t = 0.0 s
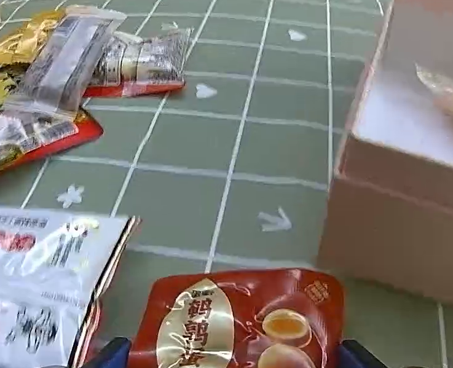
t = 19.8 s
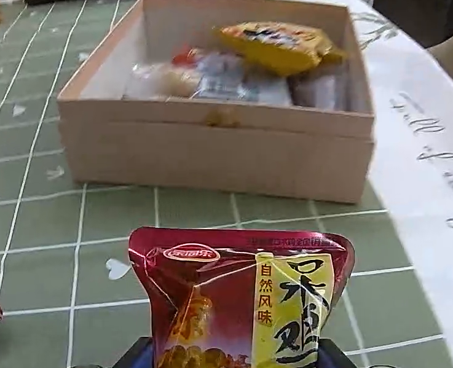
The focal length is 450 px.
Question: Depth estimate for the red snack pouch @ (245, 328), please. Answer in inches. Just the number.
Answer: 4.9

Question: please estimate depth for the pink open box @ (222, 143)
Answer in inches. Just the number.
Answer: 11.1

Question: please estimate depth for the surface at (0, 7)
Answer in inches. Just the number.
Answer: 25.3

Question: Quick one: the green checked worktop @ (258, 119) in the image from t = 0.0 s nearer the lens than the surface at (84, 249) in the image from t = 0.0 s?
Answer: No

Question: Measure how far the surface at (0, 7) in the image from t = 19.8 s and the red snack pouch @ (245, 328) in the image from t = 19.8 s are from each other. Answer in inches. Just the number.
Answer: 28.3

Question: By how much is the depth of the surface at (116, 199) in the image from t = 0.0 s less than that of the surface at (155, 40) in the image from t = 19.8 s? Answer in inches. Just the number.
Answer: 8.3

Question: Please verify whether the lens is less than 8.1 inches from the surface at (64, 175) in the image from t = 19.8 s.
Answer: No

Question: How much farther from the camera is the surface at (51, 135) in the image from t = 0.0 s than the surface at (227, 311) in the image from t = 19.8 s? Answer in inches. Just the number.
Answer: 4.7

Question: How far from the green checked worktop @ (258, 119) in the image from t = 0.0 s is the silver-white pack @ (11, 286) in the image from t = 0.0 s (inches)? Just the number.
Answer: 6.4

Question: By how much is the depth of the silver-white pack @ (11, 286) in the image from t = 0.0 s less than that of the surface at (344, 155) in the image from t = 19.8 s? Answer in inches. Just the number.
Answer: 4.3

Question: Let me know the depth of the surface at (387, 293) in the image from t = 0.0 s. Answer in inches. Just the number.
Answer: 7.1

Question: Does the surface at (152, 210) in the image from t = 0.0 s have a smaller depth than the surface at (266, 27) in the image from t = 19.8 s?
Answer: Yes

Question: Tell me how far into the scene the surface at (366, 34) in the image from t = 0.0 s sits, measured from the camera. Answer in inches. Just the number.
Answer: 13.9

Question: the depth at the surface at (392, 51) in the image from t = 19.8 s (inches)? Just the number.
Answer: 18.2

